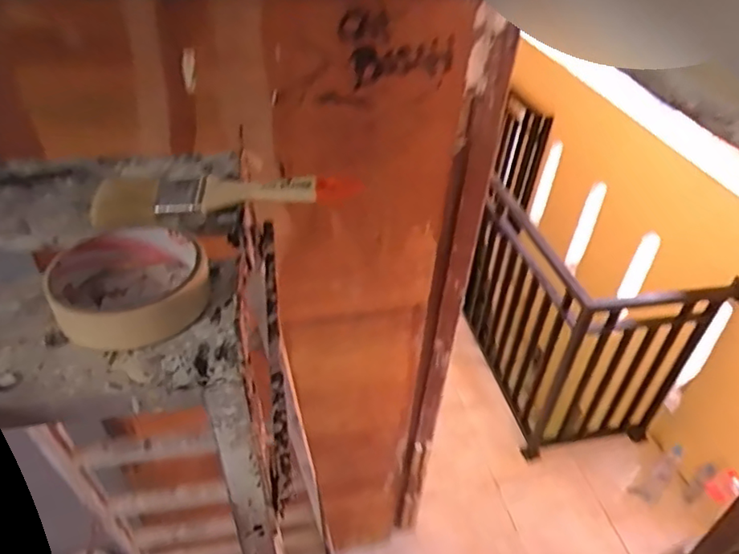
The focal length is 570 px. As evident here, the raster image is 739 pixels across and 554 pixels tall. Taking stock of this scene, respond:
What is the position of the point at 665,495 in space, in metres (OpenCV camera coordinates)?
(1.168, 0.864, 2.239)

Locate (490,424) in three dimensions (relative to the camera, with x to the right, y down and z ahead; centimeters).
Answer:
(53.4, 65.2, 250.8)

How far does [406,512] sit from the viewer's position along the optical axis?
6.774 ft

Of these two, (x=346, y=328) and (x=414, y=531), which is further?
(x=414, y=531)

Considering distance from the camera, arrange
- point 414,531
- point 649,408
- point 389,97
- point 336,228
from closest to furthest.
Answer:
point 389,97
point 336,228
point 414,531
point 649,408

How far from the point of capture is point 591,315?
1.974 metres

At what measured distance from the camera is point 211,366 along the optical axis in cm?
29.8

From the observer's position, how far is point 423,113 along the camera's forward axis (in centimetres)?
105.6

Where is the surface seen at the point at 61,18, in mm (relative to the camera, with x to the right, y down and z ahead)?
(-436, -366, 803)

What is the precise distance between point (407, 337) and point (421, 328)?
0.041 meters

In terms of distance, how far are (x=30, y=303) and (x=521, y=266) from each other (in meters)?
2.359

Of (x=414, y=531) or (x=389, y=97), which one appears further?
(x=414, y=531)

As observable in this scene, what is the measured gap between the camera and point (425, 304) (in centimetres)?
135.6

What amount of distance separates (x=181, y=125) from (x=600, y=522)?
2.223 meters

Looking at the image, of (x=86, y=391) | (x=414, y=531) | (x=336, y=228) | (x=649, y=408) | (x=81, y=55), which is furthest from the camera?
(x=649, y=408)

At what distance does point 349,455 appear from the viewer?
5.357 feet

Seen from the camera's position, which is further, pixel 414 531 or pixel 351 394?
pixel 414 531

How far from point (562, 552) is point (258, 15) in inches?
89.47

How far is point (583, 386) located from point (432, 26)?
5.796ft

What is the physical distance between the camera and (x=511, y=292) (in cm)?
266.8

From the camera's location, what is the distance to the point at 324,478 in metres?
1.694

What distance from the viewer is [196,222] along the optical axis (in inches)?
15.61

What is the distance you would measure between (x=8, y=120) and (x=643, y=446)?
251.1 cm
